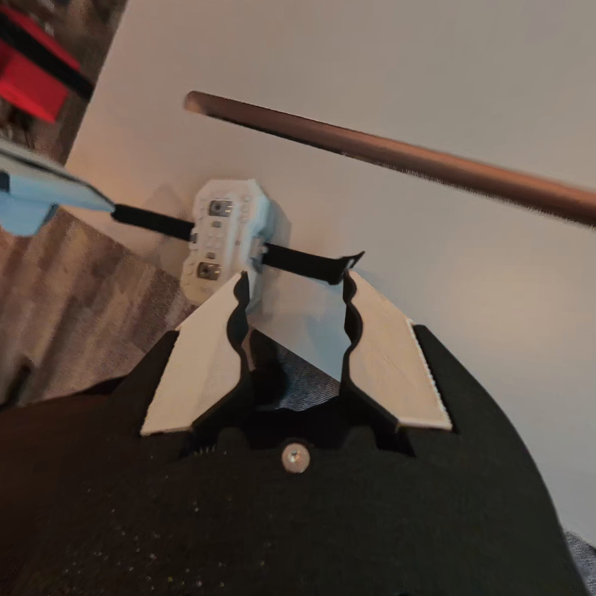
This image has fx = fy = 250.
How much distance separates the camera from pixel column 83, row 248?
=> 56.3 inches
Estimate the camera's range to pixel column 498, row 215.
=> 6.4 inches
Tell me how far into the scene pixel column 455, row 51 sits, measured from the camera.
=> 7.0 inches
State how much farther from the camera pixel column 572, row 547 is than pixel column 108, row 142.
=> 15.2 inches
